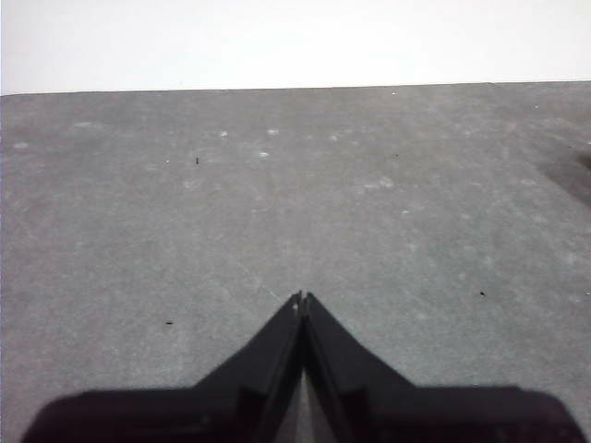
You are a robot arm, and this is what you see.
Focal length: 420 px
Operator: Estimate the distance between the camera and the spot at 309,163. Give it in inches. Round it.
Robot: approximately 19 inches
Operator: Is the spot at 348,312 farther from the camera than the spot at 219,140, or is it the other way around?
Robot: the spot at 219,140
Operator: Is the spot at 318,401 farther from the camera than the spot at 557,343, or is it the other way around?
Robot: the spot at 557,343
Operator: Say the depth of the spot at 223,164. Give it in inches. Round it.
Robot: approximately 19 inches
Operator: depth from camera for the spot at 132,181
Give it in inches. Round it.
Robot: approximately 17 inches
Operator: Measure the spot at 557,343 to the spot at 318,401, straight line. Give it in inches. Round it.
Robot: approximately 9 inches
